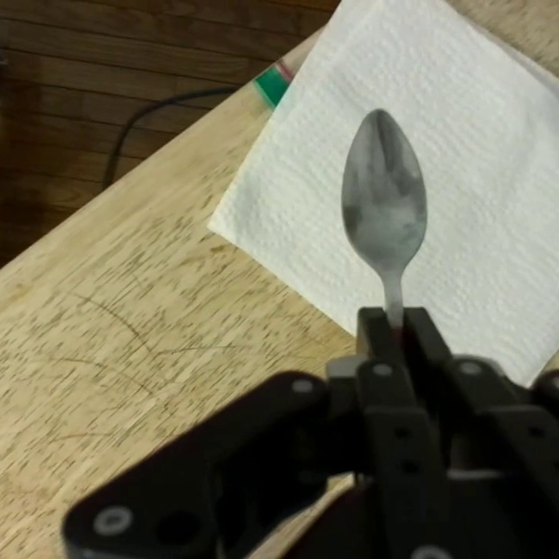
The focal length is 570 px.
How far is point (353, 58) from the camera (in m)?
0.25
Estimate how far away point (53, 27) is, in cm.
105.6
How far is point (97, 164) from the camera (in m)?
1.08
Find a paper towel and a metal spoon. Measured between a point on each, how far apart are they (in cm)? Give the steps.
Paper towel: pixel (543, 203), depth ≈ 26.9 cm
Metal spoon: pixel (384, 196), depth ≈ 17.5 cm
Gap in the image plane ≈ 9.0 cm
Depth gap = 26.9 - 17.5 = 9.4 cm
Total distance = √(gap in the image plane² + depth gap²) = √(9.0² + 9.4²) = 13.0 cm
